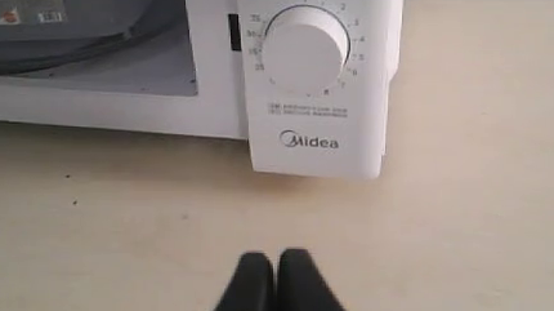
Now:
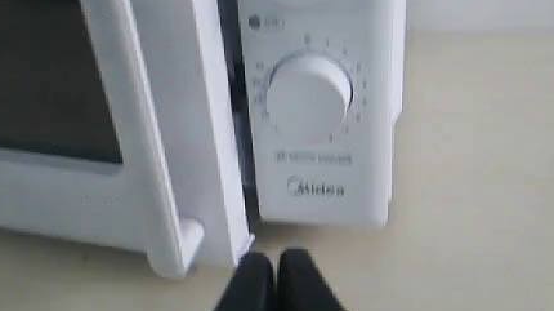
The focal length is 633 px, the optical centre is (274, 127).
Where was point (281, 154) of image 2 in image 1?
[275, 106]
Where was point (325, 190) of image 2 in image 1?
[318, 143]
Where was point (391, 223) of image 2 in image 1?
[384, 178]
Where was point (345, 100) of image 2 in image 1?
[342, 55]
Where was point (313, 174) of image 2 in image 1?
[307, 128]
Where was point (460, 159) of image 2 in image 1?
[453, 115]
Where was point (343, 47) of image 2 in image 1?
[341, 1]
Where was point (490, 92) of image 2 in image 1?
[486, 48]
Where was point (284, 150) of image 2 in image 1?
[278, 102]
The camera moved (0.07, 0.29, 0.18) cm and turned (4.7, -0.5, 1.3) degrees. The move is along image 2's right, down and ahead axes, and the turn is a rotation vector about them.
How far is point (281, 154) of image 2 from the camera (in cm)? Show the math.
Same point in image 1: (275, 106)
Lens distortion: small
With the camera's turn undone = (275, 106) rotated by (-4.7, 0.5, -1.3) degrees = (281, 158)
Shift in y = 158 - 154 = 4 px, too small to triangulate
Depth ≈ 36.6 cm
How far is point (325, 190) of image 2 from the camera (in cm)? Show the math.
Same point in image 1: (318, 143)
Lens distortion: small
With the camera's turn undone = (318, 143) rotated by (-4.7, 0.5, -1.3) degrees = (325, 194)
Shift in y = 194 - 190 = 4 px, too small to triangulate
Depth ≈ 37.1 cm
